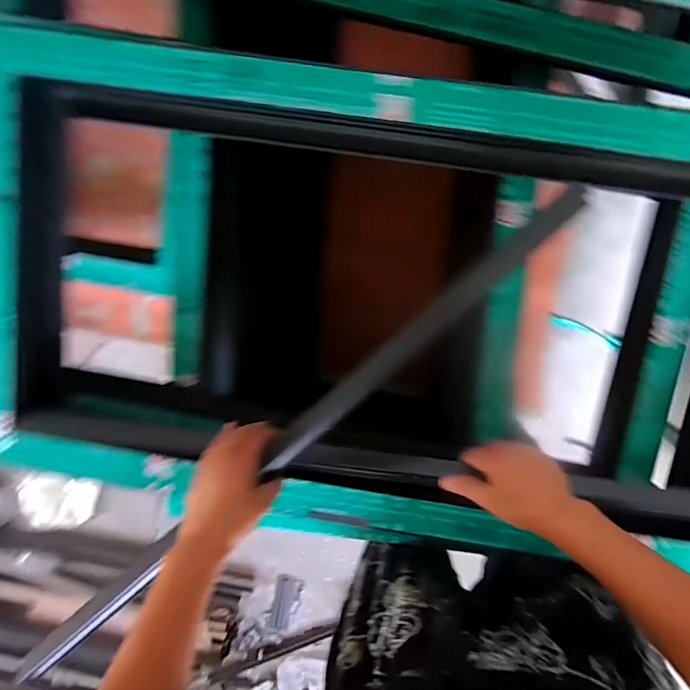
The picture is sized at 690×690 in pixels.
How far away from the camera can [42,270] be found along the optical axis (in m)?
0.615

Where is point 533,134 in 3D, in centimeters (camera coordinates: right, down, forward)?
(19.3, -20.9, 45.0)

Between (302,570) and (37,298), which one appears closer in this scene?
(37,298)

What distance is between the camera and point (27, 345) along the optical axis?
604 mm

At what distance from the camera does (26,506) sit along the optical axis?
151.1cm

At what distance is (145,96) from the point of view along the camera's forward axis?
1.787 feet

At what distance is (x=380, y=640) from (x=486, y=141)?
0.541 meters

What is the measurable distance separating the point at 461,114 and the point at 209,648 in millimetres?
1580

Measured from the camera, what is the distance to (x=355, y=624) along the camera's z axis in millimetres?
547

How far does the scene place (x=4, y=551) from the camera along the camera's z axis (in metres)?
1.635

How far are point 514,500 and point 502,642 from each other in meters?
0.134

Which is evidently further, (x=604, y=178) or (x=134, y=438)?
(x=134, y=438)

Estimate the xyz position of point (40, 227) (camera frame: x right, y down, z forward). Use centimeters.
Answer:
(-34.4, -13.3, 60.7)

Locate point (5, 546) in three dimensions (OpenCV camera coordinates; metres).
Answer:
(-1.069, 0.660, 1.632)

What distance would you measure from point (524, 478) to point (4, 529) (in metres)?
1.761

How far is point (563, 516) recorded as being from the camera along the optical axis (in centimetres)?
39.7

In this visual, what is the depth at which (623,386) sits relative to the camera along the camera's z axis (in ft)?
1.740

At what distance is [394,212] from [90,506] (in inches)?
51.74

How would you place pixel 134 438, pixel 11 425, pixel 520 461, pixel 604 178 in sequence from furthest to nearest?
pixel 11 425 → pixel 134 438 → pixel 604 178 → pixel 520 461

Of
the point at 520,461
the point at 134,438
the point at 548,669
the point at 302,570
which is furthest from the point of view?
the point at 302,570

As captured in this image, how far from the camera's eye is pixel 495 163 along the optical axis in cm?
49.1

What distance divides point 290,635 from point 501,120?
1.531 m

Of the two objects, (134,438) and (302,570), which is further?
(302,570)
